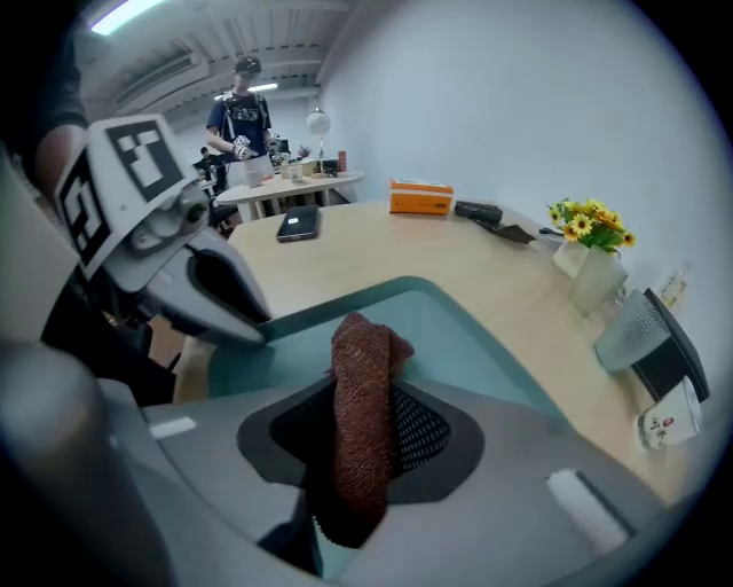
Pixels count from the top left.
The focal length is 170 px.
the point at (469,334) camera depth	15.6cm
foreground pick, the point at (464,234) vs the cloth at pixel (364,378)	The cloth at pixel (364,378)
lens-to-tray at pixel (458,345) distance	14.8cm
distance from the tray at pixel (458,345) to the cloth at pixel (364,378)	10.8cm
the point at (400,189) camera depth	35.7cm
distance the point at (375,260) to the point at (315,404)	20.6cm
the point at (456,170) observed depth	77.1cm
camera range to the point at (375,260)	25.0cm
